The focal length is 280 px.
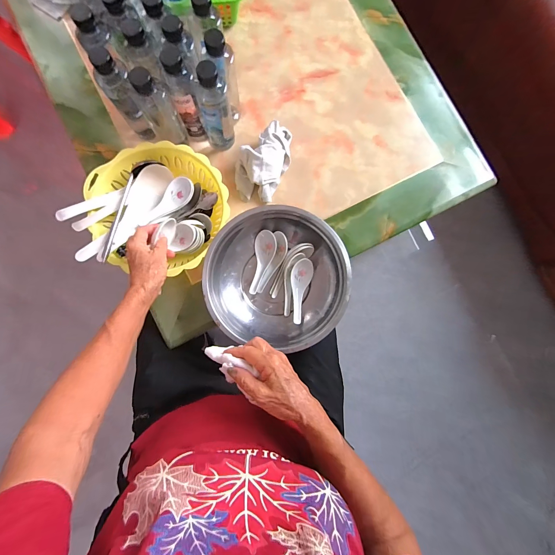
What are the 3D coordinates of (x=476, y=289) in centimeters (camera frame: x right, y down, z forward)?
(85.1, 5.1, 119.0)

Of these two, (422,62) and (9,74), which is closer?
(422,62)

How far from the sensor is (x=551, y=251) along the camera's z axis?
40.34 inches

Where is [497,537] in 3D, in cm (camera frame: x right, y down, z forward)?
(91.6, 108.5, 116.0)

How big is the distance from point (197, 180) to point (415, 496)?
5.796 feet

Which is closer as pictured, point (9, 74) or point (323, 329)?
point (323, 329)

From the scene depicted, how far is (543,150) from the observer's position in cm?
99.1

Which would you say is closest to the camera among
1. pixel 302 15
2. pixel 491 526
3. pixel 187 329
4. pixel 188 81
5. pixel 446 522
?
pixel 188 81

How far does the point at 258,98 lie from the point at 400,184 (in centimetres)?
36.0

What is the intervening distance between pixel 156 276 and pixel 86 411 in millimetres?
179

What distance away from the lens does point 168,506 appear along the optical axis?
0.236 meters

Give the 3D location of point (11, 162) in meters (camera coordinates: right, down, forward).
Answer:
(-0.999, -0.433, 1.045)

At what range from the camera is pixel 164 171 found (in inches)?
20.81

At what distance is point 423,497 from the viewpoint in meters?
1.366

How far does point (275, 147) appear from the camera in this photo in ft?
1.769

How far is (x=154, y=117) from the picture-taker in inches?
19.48

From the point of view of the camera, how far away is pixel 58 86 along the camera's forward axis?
1.901 feet

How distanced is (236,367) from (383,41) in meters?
0.756

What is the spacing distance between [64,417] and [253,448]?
8.28 inches

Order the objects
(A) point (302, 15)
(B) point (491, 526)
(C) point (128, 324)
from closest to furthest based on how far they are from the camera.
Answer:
(C) point (128, 324), (A) point (302, 15), (B) point (491, 526)

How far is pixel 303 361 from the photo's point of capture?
493 mm

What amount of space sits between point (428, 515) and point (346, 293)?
61.05 inches

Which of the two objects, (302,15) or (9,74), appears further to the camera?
(9,74)
